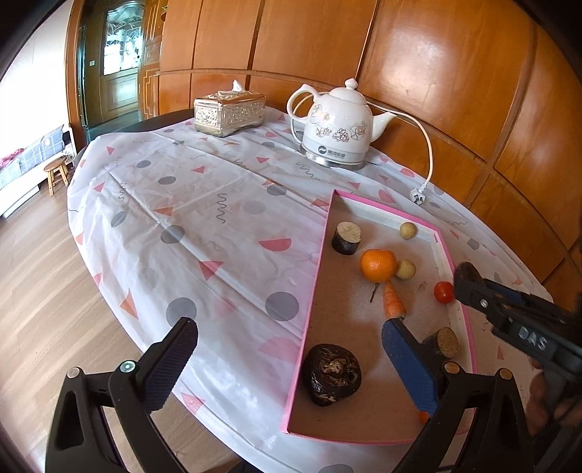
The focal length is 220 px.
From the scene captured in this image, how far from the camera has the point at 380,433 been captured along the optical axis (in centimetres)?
12.7

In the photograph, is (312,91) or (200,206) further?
(312,91)

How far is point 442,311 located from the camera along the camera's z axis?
224 mm

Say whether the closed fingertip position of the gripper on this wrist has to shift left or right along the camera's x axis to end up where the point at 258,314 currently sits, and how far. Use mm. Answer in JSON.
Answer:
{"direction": "left", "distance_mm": 26}

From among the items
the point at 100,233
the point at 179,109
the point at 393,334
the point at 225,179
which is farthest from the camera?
the point at 179,109

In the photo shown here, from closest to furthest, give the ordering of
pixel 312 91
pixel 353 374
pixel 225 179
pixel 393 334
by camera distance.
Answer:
1. pixel 393 334
2. pixel 353 374
3. pixel 225 179
4. pixel 312 91

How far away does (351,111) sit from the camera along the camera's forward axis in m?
0.359

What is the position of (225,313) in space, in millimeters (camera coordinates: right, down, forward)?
(-56, 52, 187)

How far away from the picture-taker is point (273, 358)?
6.61 inches

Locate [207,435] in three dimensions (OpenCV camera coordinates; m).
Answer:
(-0.071, 0.160, 0.138)

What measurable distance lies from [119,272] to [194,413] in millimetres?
174

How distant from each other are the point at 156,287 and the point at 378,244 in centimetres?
27.1

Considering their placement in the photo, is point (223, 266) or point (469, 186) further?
point (469, 186)

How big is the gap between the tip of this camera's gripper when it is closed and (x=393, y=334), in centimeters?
6.2

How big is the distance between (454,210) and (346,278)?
16.22 inches

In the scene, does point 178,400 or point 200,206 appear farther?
point 200,206

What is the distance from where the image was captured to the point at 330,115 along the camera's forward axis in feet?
1.214

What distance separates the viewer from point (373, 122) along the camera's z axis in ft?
1.271

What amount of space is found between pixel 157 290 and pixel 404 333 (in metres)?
0.208

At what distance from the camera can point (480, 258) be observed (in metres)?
0.328

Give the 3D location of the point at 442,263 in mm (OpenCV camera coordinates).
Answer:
(222, 14, 268)

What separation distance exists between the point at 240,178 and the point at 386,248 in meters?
0.249

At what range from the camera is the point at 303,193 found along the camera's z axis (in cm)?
34.2

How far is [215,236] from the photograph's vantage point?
9.74 inches

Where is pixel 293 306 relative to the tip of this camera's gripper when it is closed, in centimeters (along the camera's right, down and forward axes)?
(0.4, 1.4, 7.3)

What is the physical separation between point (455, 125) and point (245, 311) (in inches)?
22.28

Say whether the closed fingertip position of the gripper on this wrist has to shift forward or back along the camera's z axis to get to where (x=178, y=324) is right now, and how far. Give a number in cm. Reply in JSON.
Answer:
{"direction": "back", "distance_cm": 3.6}
